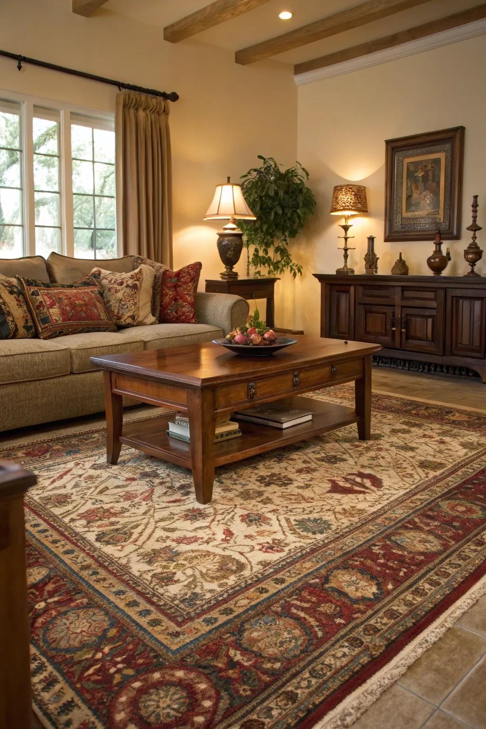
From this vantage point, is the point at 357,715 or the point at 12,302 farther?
the point at 12,302

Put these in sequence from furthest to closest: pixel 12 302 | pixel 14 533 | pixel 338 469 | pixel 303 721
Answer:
pixel 12 302 → pixel 338 469 → pixel 303 721 → pixel 14 533

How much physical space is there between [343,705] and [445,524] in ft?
3.40

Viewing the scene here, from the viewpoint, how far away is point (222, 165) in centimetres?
588

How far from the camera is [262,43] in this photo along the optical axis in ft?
18.4

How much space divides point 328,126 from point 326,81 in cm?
44

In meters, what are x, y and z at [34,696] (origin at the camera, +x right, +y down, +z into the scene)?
(-0.45, 0.71, 1.31)

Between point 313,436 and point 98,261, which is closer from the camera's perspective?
point 313,436

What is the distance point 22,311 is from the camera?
3555 millimetres

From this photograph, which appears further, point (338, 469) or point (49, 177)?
point (49, 177)

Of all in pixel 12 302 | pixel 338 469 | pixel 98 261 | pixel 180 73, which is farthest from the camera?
pixel 180 73

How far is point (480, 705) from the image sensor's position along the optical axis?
4.22ft

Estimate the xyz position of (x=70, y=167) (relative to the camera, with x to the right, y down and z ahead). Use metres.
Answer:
(-1.35, -1.54, 4.78)

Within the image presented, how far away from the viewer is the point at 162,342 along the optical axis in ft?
12.7

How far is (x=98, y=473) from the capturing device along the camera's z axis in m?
2.69

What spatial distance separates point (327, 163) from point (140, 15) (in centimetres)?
230

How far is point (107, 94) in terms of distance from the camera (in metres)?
4.89

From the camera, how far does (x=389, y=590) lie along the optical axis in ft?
5.66

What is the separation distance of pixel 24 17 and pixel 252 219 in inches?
94.7

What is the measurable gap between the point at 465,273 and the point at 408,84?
1.82 m

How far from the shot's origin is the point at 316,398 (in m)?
4.11

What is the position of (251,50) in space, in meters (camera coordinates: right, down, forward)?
(0.08, -2.94, 5.70)

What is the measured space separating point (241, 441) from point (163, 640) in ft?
3.94
